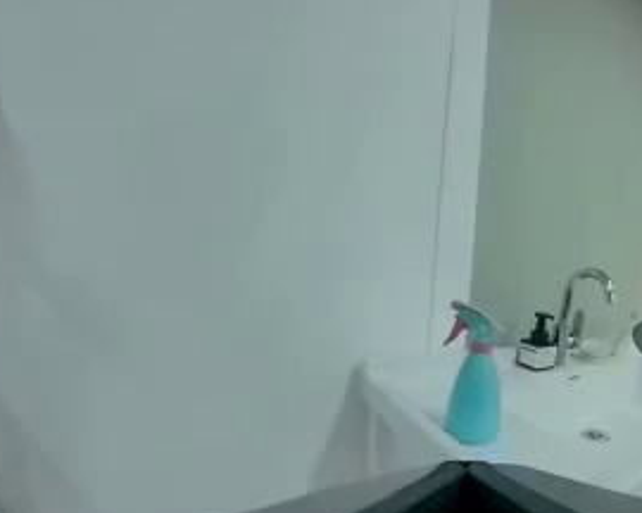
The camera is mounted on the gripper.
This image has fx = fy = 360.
In this picture, how far from the camera is the surface at (x=571, y=3), in centimetres?

98.5 cm from the camera.

Quick one: depth of the surface at (x=531, y=86), in centimetres?

Looks like 95.0 cm.

At what distance from the camera does the surface at (x=588, y=421) appear, in centimetres?

It's 65.9 cm away.

how far away is the surface at (x=319, y=27) from the camera in this shot
(Unit: centimetres)

Maybe 71.5 cm.

How far are the surface at (x=531, y=86) and the surface at (x=319, y=27) from each other, in centimetres?

They're about 70.1 cm apart.

